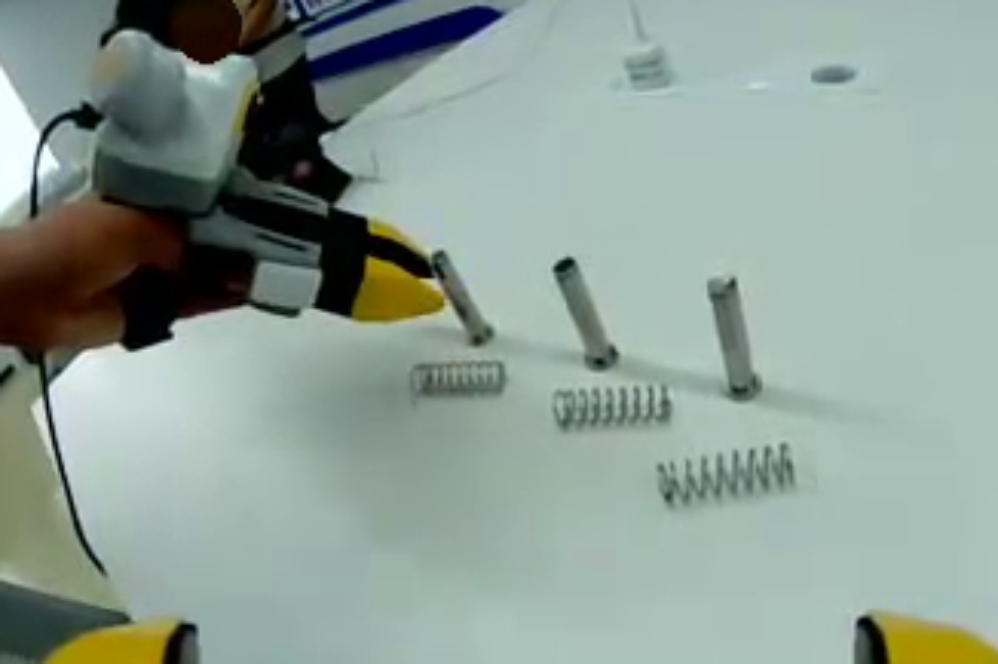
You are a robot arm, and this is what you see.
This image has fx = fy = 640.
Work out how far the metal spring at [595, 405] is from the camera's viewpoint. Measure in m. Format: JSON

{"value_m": 0.284}

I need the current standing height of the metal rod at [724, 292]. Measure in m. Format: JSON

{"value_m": 0.055}

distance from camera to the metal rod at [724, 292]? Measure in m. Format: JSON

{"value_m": 0.230}

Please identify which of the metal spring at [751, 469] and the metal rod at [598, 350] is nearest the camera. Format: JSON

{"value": "metal spring"}

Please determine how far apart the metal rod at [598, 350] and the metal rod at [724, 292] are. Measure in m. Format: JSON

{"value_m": 0.085}

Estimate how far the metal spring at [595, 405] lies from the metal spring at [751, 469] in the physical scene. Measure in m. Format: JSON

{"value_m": 0.083}

